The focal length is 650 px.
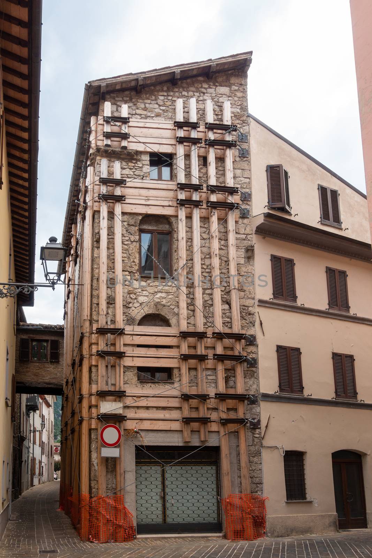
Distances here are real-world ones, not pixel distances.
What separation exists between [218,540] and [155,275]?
6980 mm

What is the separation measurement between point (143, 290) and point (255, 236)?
3.72 meters

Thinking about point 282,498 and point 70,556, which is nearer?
point 70,556

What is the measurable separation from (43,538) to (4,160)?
9258mm

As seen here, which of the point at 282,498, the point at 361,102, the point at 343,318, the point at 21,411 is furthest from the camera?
the point at 21,411

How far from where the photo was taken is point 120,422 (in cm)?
1619

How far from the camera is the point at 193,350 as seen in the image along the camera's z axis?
56.5ft

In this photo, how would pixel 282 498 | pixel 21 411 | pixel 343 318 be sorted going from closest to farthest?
pixel 282 498 → pixel 343 318 → pixel 21 411

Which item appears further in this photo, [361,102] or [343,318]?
[343,318]

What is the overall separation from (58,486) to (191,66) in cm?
3813

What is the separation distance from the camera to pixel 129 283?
17.5m

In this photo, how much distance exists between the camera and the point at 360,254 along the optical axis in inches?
821

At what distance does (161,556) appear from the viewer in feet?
43.3

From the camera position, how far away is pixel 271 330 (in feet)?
59.4

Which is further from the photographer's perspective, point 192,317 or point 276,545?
point 192,317

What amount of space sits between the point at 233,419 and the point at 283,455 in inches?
70.8

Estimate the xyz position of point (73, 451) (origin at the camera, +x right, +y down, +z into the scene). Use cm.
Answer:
(-354, 543, 2039)

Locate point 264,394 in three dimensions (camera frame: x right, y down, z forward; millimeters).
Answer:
(2108, 3101, 17344)

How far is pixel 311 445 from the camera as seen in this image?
17703 mm

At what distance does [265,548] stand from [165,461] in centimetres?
343

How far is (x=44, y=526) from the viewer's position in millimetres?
18875

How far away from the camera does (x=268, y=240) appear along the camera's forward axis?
19.0 metres

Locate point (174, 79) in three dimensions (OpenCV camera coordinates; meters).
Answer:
(-0.35, -5.96, 19.41)
